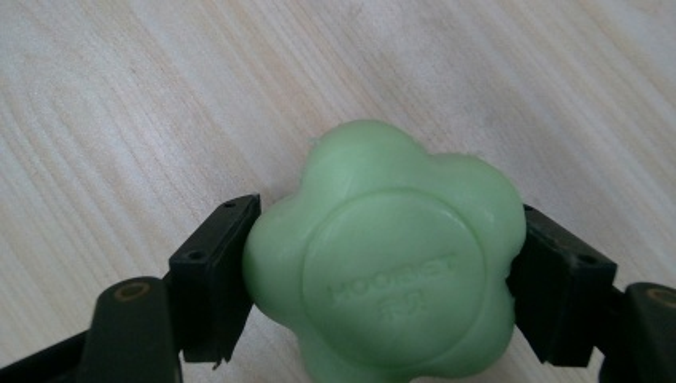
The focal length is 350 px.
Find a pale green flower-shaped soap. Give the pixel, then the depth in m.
(383, 264), 0.06 m
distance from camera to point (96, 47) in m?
0.11
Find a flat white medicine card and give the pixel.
Can't see any flat white medicine card.
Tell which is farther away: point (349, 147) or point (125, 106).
point (125, 106)
